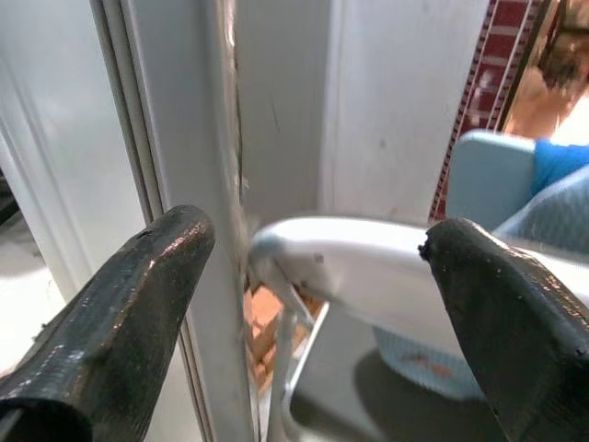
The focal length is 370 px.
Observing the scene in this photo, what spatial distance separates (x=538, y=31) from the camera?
661 millimetres

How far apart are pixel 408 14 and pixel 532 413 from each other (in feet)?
3.038

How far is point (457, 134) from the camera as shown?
85.0 centimetres

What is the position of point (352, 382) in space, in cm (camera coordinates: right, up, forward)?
(7.9, -22.1, 49.4)

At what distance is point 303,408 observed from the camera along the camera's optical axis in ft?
1.546

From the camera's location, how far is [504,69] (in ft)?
2.401

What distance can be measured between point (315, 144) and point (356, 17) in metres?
0.309

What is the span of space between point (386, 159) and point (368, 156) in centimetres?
5.4

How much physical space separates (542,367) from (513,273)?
0.017 metres

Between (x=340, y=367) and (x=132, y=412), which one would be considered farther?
(x=340, y=367)

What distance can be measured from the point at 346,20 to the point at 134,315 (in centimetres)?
97.2

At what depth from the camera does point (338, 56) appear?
89.6 cm

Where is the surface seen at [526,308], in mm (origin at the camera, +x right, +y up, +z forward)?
(41, -16, 64)

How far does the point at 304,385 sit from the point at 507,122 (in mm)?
667

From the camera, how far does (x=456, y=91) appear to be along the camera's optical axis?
0.825m

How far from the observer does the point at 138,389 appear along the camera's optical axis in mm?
65

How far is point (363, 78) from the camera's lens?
0.929 m

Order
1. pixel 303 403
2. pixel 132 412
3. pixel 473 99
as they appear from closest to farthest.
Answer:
1. pixel 132 412
2. pixel 303 403
3. pixel 473 99

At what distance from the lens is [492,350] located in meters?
0.074

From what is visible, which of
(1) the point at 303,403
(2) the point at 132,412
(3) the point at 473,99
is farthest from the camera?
(3) the point at 473,99

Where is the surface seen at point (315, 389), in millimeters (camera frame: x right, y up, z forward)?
(29, -229, 489)

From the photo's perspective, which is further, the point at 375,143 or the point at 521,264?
the point at 375,143
